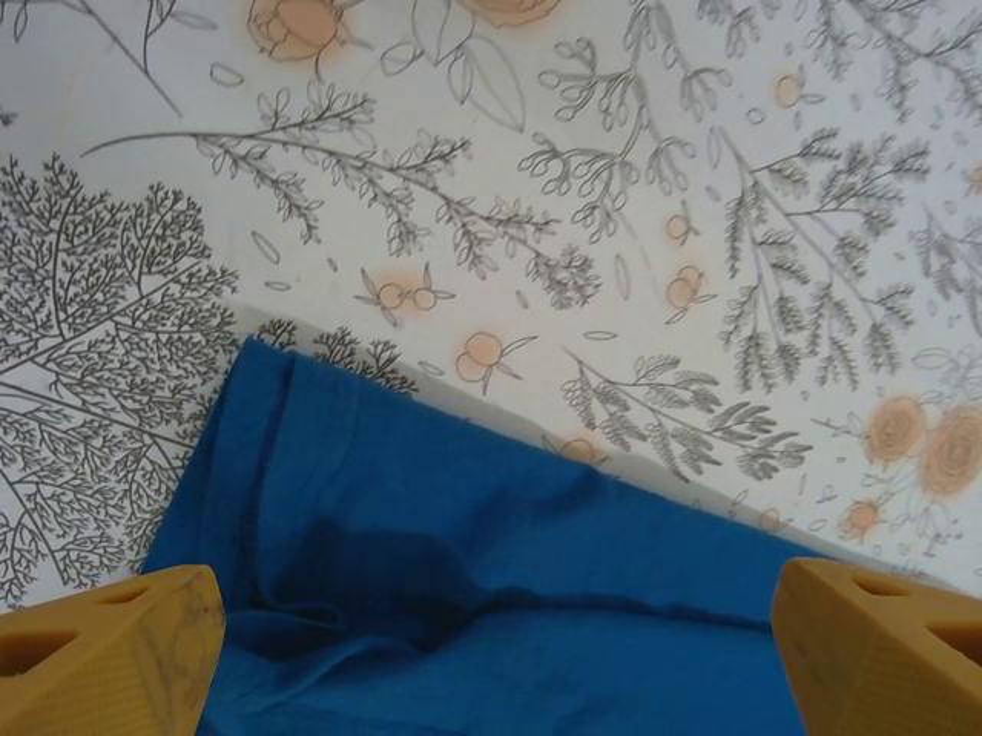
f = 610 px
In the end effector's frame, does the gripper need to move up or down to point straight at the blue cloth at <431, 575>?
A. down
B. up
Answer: A
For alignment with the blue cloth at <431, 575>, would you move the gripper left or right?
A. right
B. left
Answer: B
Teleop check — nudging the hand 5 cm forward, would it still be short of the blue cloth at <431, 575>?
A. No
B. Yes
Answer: B
